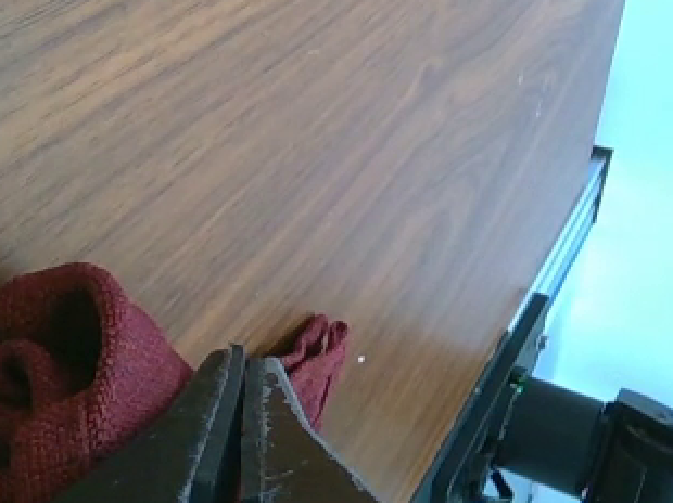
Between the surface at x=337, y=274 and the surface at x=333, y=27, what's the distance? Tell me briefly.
Just about 0.079 m.
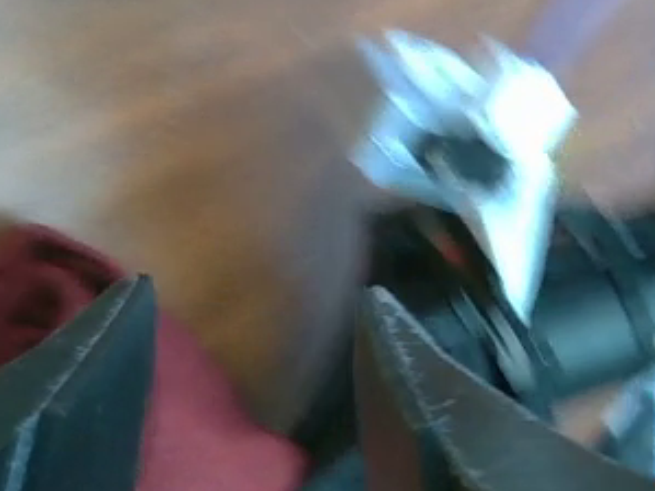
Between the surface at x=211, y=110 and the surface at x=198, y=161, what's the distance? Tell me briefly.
Just about 0.018 m.
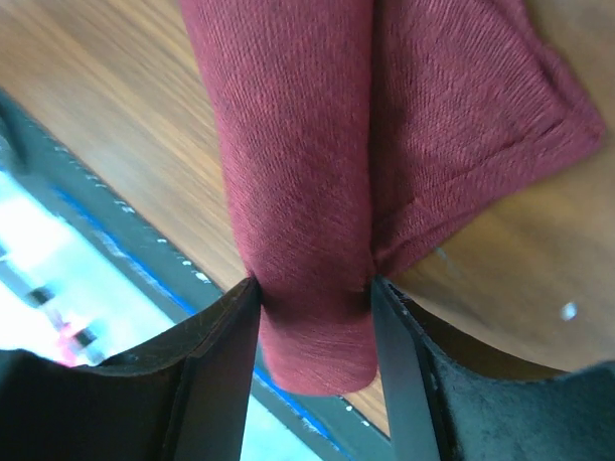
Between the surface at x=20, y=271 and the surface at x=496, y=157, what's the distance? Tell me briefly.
Just about 0.853 m.
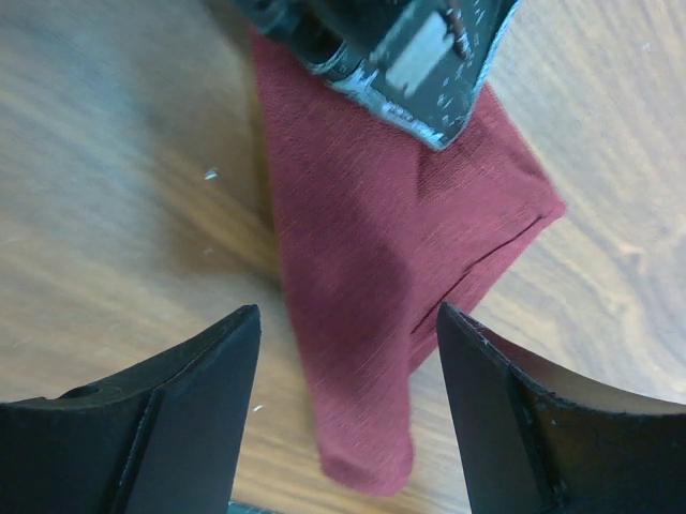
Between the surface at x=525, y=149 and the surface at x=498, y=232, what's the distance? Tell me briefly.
Just about 0.037 m.
